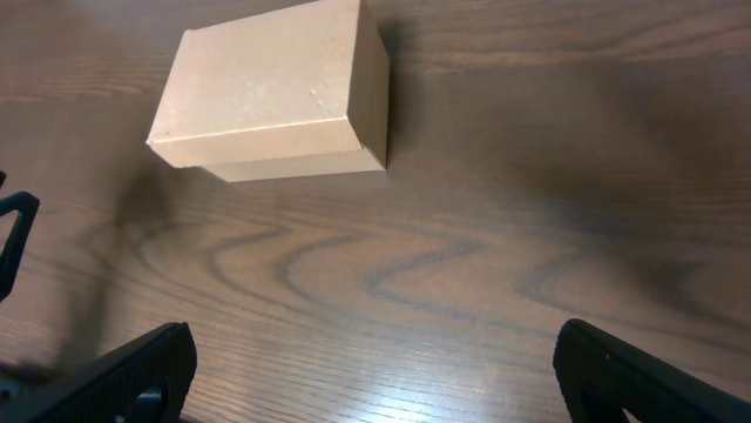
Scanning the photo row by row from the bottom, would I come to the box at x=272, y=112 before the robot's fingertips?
no
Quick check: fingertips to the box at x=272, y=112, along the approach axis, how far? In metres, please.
0.238 meters
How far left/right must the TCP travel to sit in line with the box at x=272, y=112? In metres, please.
left: 0.081 meters
